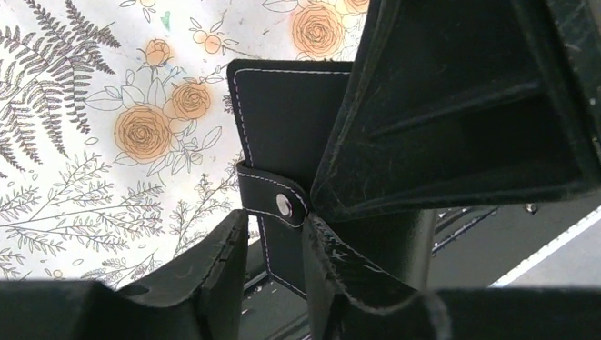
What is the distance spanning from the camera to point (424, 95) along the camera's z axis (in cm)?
10.0

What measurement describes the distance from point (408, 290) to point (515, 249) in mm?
317

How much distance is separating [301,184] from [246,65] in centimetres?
4.6

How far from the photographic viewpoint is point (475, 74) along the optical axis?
0.09 meters

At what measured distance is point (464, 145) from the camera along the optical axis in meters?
0.10

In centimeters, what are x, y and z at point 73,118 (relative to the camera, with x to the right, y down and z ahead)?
(-15.8, -3.6, 26.1)

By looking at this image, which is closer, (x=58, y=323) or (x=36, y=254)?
(x=58, y=323)

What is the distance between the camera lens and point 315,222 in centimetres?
12.9

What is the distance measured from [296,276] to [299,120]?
69 mm

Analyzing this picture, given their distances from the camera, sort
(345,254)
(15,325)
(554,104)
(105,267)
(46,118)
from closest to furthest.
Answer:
(15,325) < (554,104) < (345,254) < (46,118) < (105,267)

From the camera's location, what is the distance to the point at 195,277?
8.2 centimetres

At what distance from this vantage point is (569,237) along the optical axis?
35.8 cm

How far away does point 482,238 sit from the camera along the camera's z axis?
1.111 feet

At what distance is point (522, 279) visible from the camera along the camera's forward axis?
0.35m

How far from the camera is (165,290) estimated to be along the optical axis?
0.238ft

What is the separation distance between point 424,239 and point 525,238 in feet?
0.89

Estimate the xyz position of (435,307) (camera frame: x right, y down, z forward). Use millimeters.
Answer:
(12, 12, 34)

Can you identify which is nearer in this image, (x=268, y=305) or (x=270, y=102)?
(x=270, y=102)

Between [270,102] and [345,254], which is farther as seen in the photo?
[270,102]

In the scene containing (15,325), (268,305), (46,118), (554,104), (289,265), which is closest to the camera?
(15,325)

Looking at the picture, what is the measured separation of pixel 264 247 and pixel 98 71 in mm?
184

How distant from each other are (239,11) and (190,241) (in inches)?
6.77

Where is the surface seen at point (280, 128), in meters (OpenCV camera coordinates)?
(-0.007, -0.014, 0.137)
